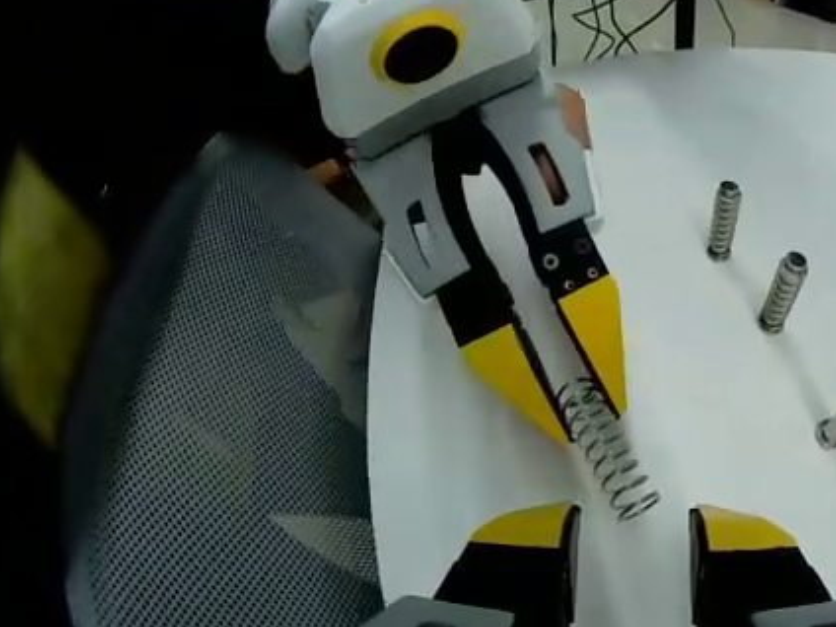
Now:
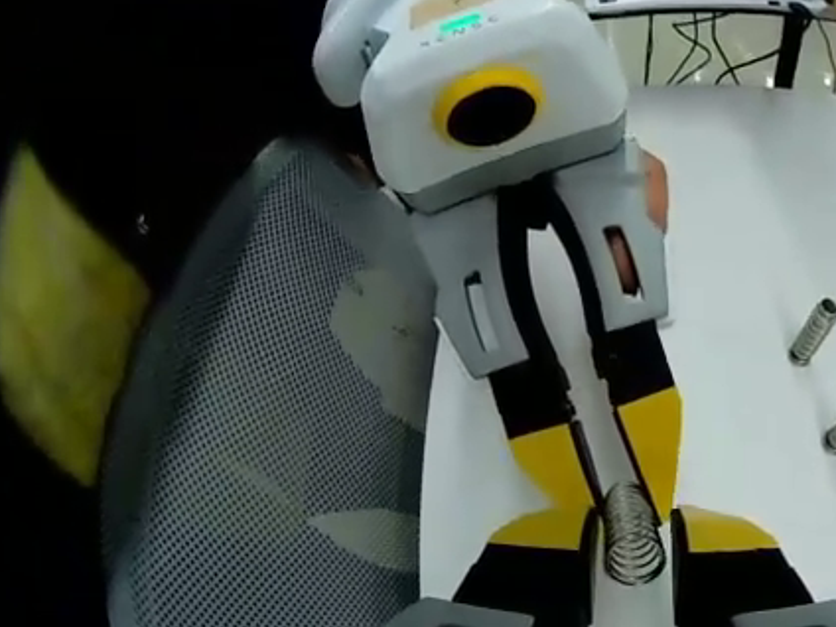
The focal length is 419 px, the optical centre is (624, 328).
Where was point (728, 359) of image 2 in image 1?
[651, 267]
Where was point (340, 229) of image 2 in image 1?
[283, 219]
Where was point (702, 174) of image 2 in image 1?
[610, 127]
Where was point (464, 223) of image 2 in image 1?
moved
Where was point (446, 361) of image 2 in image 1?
[388, 321]
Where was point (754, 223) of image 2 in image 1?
[662, 157]
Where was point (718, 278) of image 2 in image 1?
[633, 204]
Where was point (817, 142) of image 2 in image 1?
[718, 87]
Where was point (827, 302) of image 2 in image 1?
[726, 183]
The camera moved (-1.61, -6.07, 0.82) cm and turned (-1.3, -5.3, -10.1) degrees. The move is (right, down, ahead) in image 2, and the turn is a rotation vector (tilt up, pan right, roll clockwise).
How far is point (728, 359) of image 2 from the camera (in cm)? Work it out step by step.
Same point in image 1: (651, 267)
Lens distortion: small
With the camera's turn undone = (651, 267) rotated by (1.3, 5.3, 10.1) degrees = (702, 266)
Disparity in y = 266 - 359 = -93 px
Pixels from centre = 266 - 328 = -62 px
Depth = (focal length × move down - pixels from centre × move ahead) / disparity = (419 × (-6.07) - (-62) × 0.82) / (-93) = (-2543.33 - (-50.84)) / (-93) = -2492.49 / (-93) = 26.8 cm
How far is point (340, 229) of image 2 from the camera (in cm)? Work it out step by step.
Same point in image 1: (283, 219)
Lens distortion: too large to triangulate
Depth by eye ≈ 22.6 cm
